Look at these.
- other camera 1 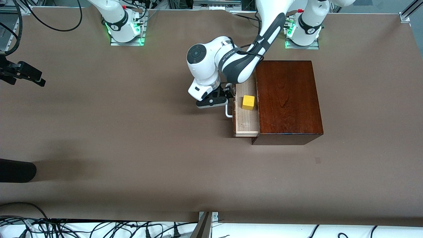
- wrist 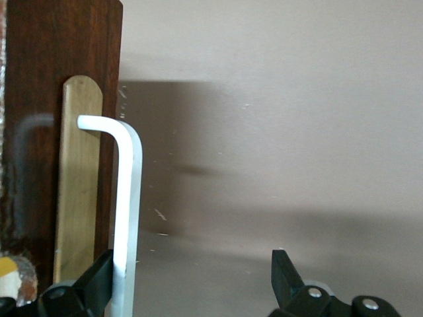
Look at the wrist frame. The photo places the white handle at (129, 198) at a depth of 130 millimeters.
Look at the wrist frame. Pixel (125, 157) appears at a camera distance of 130 millimeters.
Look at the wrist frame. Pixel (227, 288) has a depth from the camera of 274 millimeters.
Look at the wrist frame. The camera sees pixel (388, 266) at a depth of 241 millimeters.
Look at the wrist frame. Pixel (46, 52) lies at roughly 127 millimeters from the camera.
